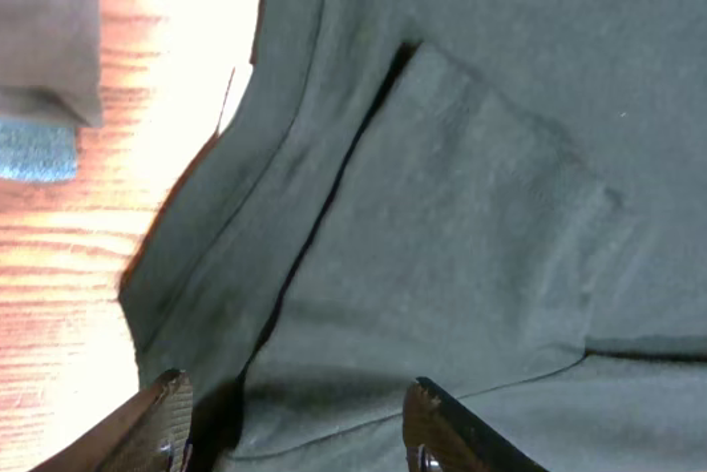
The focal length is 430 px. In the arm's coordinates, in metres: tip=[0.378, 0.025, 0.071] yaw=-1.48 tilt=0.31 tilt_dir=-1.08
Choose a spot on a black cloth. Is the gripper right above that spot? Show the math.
Black cloth: at (439, 220)
Spot straight below the gripper: (239, 260)
Gap right in the picture: about 0.088 m
Gap up in the picture: about 0.010 m
Picture right, in the arm's axes = (cos(yaw), sin(yaw)) = (cos(-1.48), sin(-1.48)) = (0.091, -0.996)
Picture up, in the arm's axes = (-sin(yaw), cos(yaw)) = (0.996, 0.091)
Move = gap right * picture right + gap up * picture up = 0.088 * (0.091, -0.996) + 0.010 * (0.996, 0.091) = (0.018, -0.087) m
Goal = tip + move = (0.378, 0.025) + (0.018, -0.087) = (0.396, -0.062) m
Distance to move = sqrt(0.018^2 + (-0.087)^2) = 0.089 m
Lined up (within 0.02 m)? 0.089 >= 0.02, so no
